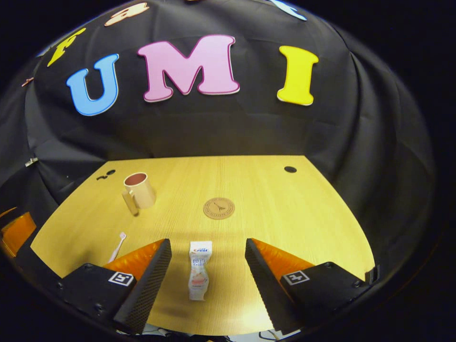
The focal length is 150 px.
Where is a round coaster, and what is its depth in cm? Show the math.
Pixel: (219, 207)
Edge pixels: (203, 208), (234, 208)
Span in the image = 234 - 203 = 31 px
Actual span ~ 8.6 cm
Distance from the camera = focal length * actual span / span in the image = 150 * 8.6 / 31 = 41.6 cm
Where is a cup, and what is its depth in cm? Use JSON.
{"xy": [139, 195], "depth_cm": 40.4}
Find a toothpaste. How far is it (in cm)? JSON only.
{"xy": [200, 247], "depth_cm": 27.6}
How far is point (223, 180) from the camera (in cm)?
53.9
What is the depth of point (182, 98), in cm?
50.6
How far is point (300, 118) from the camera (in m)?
0.51
